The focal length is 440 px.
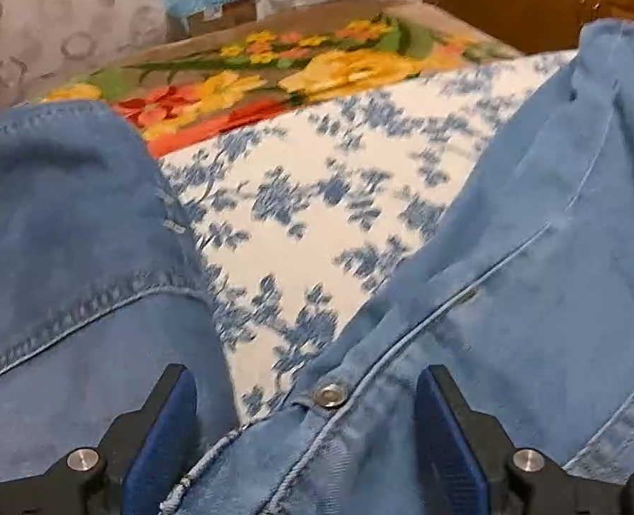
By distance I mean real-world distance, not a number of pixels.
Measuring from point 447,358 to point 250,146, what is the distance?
20.3 cm

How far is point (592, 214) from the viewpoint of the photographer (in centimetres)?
18.7

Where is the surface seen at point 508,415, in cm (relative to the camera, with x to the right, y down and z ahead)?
(6.3, 5.1, 12.9)

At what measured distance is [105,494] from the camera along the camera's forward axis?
6.6 cm

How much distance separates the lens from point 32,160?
19.1cm

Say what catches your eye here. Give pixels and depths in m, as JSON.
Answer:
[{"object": "blue-flowered sheet", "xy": [317, 186], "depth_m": 0.253}, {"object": "metal waist button", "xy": [331, 394], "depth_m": 0.116}, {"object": "jeans", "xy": [566, 300], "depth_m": 0.159}]

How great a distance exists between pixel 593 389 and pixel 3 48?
205.8 cm

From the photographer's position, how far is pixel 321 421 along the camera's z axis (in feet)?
0.36

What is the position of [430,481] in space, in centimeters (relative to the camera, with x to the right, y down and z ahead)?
(3.2, 6.3, 11.0)

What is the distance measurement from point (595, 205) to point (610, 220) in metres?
0.01

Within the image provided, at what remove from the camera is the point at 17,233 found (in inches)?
6.90

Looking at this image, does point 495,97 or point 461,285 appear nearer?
point 461,285

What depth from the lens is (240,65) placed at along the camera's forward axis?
98.0 centimetres

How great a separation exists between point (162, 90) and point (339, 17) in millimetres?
620

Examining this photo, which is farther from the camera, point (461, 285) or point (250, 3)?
point (250, 3)

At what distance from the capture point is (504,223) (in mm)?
183

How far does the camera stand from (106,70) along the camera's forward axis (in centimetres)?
107.5

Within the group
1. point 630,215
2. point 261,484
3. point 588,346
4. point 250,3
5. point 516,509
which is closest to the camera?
point 516,509
